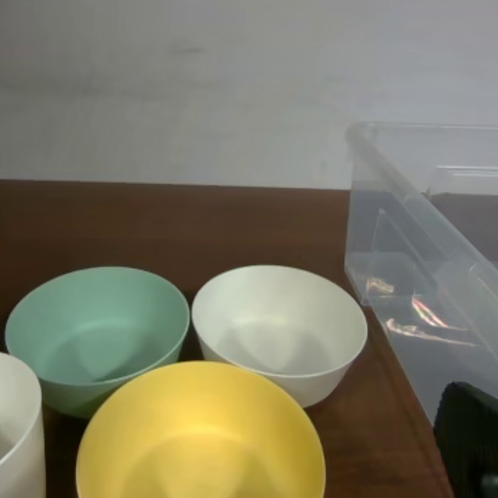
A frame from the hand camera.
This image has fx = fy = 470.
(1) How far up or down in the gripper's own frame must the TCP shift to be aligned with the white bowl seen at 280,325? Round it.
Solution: down by 15 cm
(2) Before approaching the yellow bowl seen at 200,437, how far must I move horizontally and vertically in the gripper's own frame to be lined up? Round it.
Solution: left by 1 cm / down by 16 cm
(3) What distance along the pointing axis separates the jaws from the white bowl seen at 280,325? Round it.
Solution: 24 cm
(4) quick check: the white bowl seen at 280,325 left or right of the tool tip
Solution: right
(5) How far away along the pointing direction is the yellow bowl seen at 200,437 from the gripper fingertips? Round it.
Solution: 13 cm
